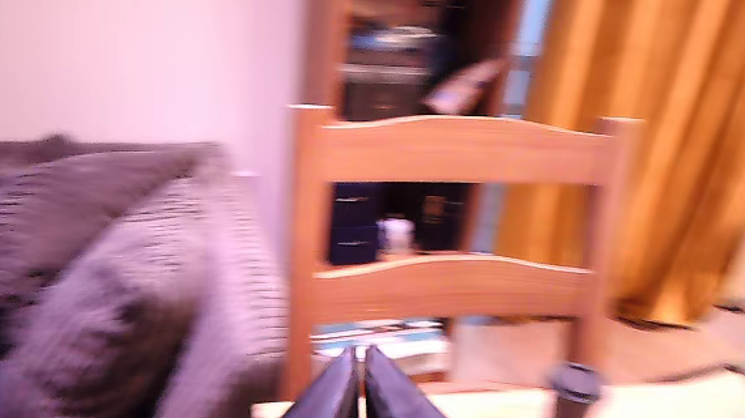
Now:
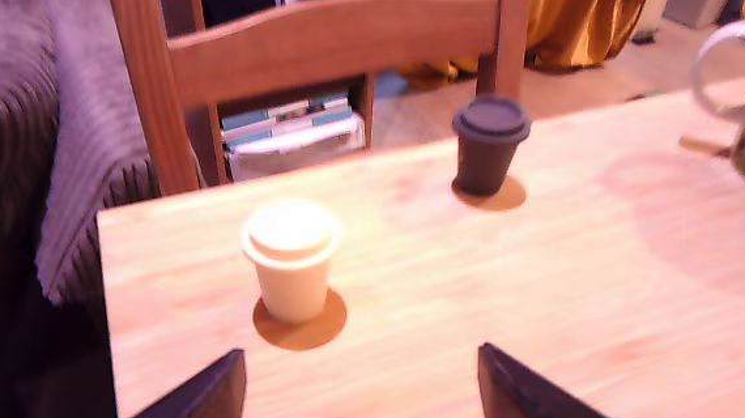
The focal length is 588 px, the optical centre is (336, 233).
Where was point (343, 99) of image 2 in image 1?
[434, 323]
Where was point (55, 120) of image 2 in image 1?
[193, 312]
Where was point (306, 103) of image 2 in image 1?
[398, 321]
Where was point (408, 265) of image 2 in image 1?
out of view
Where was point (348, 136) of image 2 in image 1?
[434, 357]
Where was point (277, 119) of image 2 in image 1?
[368, 331]
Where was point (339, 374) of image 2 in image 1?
out of view
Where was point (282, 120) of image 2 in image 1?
[372, 332]
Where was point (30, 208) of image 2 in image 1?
[160, 382]
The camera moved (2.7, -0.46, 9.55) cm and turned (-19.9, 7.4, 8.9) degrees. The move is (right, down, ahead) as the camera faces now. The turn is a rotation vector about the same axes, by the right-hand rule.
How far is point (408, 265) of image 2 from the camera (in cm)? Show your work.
In image 1: out of view, so can't triangulate
Estimated depth: about 26.3 cm
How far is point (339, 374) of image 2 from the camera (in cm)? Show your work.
In image 1: out of view, so can't triangulate
Estimated depth: about 21.9 cm
